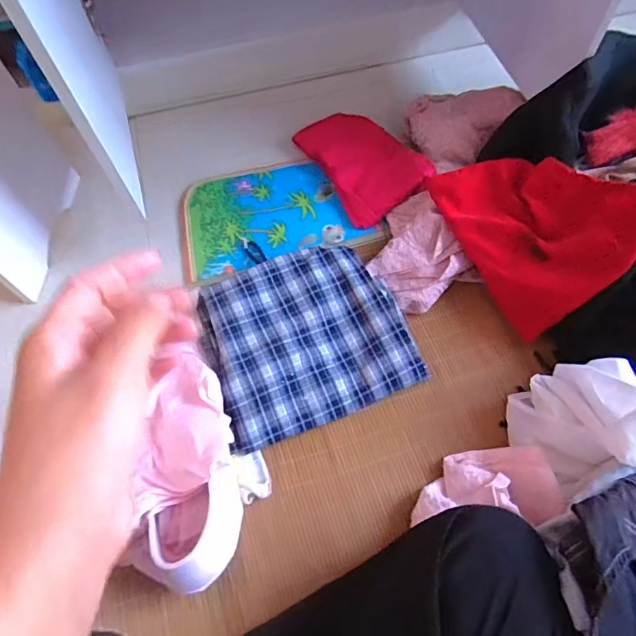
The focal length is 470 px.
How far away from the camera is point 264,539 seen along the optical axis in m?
0.563

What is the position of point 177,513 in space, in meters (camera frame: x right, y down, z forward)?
(-0.167, 0.233, 0.565)

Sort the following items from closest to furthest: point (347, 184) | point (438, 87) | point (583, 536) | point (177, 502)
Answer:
point (583, 536), point (177, 502), point (347, 184), point (438, 87)

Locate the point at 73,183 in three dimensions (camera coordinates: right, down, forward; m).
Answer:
(-0.421, -0.232, 0.817)

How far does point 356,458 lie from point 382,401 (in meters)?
0.084

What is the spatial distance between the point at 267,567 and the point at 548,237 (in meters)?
0.558

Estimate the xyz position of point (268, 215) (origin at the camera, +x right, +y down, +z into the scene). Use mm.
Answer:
(-82, -171, 792)

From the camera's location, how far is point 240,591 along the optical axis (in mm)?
544

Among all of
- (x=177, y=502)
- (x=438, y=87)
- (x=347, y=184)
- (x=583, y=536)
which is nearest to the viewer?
(x=583, y=536)

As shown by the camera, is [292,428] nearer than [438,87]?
Yes

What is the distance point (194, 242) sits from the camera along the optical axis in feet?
2.551

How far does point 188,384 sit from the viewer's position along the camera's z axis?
24.43 inches

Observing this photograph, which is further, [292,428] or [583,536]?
[292,428]

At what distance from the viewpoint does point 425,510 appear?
54.1cm

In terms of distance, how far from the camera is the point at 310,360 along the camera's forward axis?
62.8cm

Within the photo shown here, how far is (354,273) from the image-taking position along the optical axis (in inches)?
26.79

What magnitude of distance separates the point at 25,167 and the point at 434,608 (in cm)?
77.9

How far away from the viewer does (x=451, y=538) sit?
1.421ft

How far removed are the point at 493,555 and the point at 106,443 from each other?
37.8 centimetres

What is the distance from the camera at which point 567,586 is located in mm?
417

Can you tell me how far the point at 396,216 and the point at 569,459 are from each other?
0.425 meters

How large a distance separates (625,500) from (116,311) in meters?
0.479

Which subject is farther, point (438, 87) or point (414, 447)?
point (438, 87)
